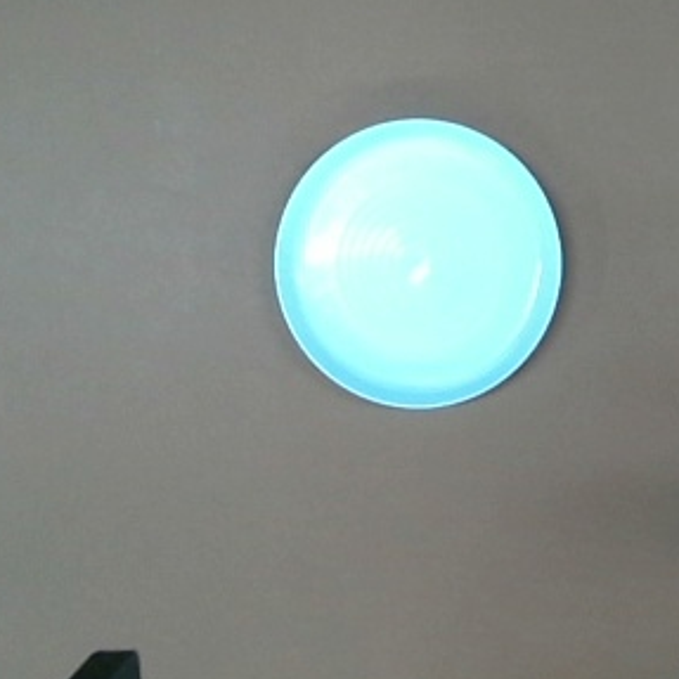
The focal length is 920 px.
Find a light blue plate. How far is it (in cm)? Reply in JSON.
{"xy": [417, 261], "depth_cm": 60.3}
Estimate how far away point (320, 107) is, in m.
0.604
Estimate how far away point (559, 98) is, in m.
0.598
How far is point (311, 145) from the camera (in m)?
0.607
